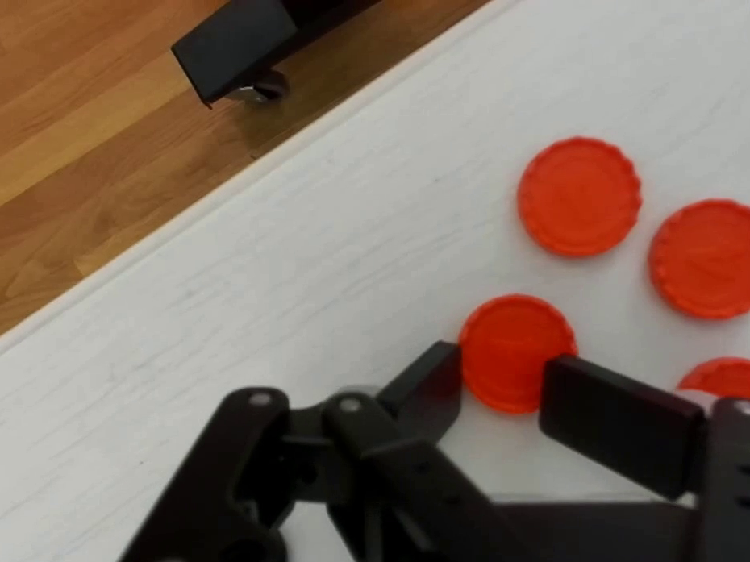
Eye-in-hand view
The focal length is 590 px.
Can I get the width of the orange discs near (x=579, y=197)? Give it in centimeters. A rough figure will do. approx. 3 cm
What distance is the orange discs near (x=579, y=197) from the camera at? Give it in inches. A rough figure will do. approx. 6 in
